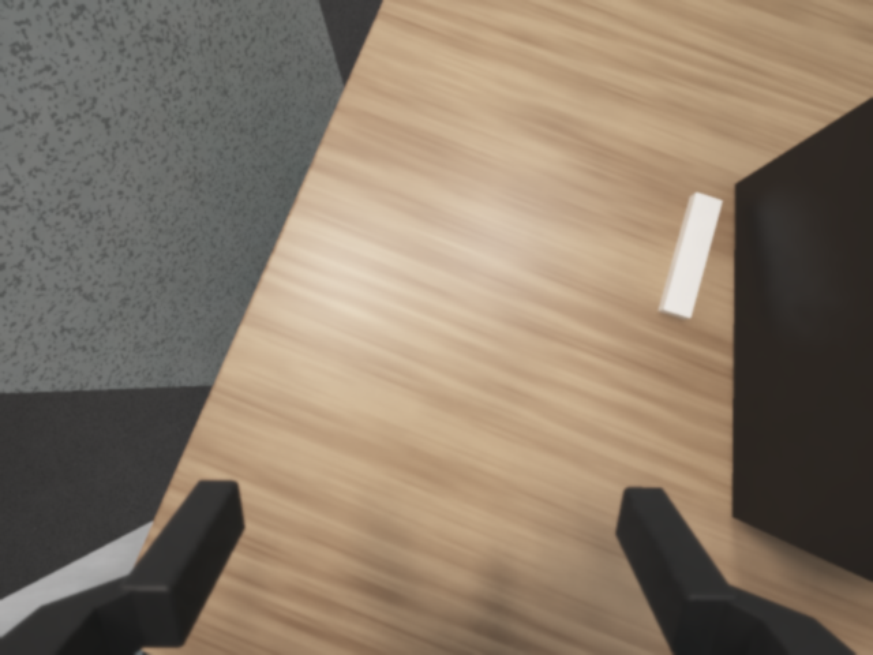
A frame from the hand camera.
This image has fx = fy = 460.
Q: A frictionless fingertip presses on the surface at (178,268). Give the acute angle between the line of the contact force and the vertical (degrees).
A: ~90°
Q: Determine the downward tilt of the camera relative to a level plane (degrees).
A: ~84°
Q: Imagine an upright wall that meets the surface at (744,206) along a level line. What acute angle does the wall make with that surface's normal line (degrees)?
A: ~90°
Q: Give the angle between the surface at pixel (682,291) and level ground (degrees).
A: ~0°
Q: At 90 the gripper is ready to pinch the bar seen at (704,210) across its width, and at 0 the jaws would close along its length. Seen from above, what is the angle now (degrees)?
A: ~73°
